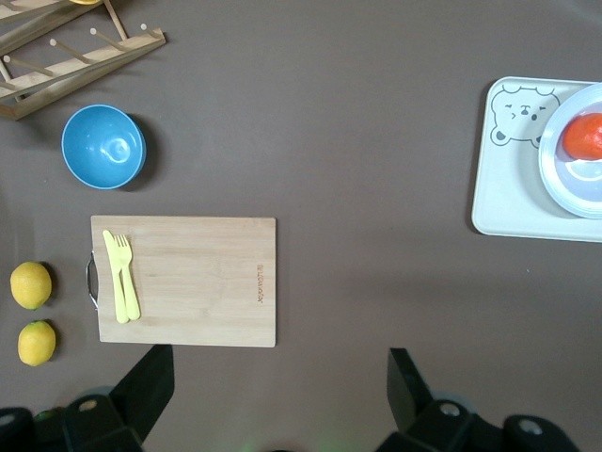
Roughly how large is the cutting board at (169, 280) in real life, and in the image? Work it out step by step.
Physical size ≈ 32.3 cm
Edge pixels: (98, 280), (275, 282)
Size in the image = √((275 - 98)² + (282 - 280)²) = 177 px
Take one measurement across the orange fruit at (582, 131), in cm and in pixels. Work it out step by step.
Physical size ≈ 6.7 cm
Edge pixels: (582, 116), (582, 158)
Size in the image = 158 - 116 = 42 px
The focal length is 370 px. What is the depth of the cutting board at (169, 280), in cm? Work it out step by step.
Distance = focal length × physical size / size in the image = 370 × 32.3 / 177 = 67.5 cm
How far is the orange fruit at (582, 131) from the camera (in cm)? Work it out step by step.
Distance = focal length × physical size / size in the image = 370 × 6.7 / 42 = 59.0 cm
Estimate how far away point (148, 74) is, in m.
0.62
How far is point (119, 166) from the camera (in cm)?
62.6
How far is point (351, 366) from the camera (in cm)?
68.3
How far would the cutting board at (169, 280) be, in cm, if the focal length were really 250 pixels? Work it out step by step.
Distance = focal length × physical size / size in the image = 250 × 32.3 / 177 = 45.6 cm
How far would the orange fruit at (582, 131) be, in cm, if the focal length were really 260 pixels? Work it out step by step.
Distance = focal length × physical size / size in the image = 260 × 6.7 / 42 = 41.5 cm
